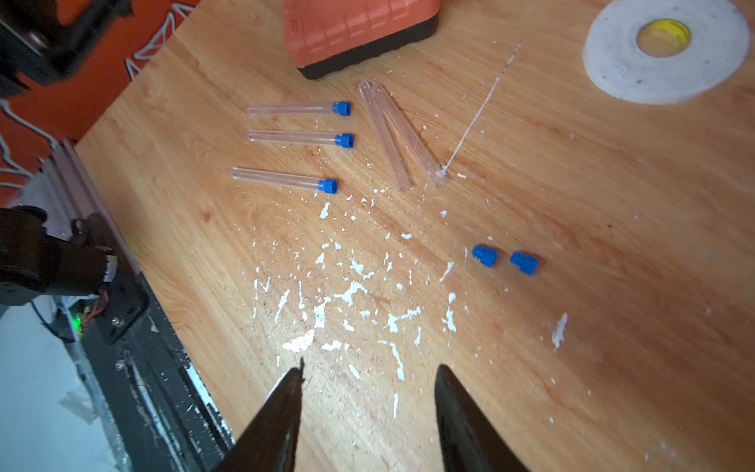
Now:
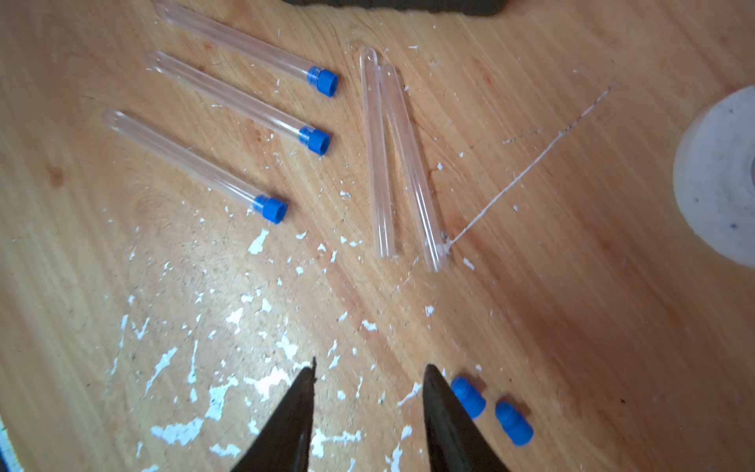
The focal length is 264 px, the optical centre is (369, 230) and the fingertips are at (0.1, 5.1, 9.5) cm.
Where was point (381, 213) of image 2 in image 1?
[395, 166]
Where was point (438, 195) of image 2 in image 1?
[428, 143]
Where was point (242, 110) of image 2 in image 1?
[299, 142]
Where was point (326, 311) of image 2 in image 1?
[376, 236]
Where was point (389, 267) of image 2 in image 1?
[409, 196]
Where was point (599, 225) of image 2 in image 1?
[544, 120]
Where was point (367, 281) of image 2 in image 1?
[397, 209]
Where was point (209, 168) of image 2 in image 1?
[286, 177]
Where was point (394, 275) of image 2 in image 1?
[414, 199]
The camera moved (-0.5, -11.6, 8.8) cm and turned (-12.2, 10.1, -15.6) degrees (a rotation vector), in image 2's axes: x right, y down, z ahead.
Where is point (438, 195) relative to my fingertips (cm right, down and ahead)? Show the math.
In image 1: (428, 143)
Lens distortion: small, but non-square pixels can throw off triangulation
Estimated depth ≈ 20.1 cm
Right of the camera ≈ 5.3 cm
Down from the camera ≈ -2.5 cm
From the fingertips = (right, down, depth) - fingertips = (5.3, -2.5, 20.1) - (0.1, 5.1, 9.5) = (5.2, -7.6, 10.6) cm
Would the fingertips close on that exact spot? no
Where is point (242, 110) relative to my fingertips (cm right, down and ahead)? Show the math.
In image 1: (299, 142)
Lens distortion: small
Without the rotation = (299, 142) rotated by (12.2, -10.1, 15.6) degrees = (276, 40)
Disparity in y = 40 - 110 = -70 px
Pixels from centre = 40 - 230 = -190 px
Depth = (focal length · move down - pixels from centre · move ahead) / disparity = (264 · (-11.6) - (-190) · 8.8) / (-70) = (-3062.4 - (-1672)) / (-70) = -1390.4 / (-70) = 19.9 cm
Right of the camera ≈ -9.6 cm
Down from the camera ≈ -8.4 cm
From the fingertips = (right, down, depth) - fingertips = (-9.6, -8.4, 19.9) - (0.1, 5.1, 9.5) = (-9.7, -13.5, 10.4) cm
Would the fingertips close on that exact spot? no
